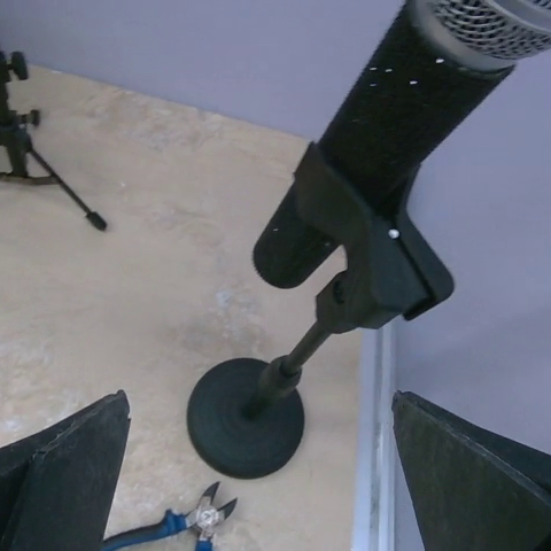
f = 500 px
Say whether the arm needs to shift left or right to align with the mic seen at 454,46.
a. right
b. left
a.

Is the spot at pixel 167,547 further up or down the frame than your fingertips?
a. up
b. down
b.

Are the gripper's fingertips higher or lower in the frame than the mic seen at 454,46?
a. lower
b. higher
a.

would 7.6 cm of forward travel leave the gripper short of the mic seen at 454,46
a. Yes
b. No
b.

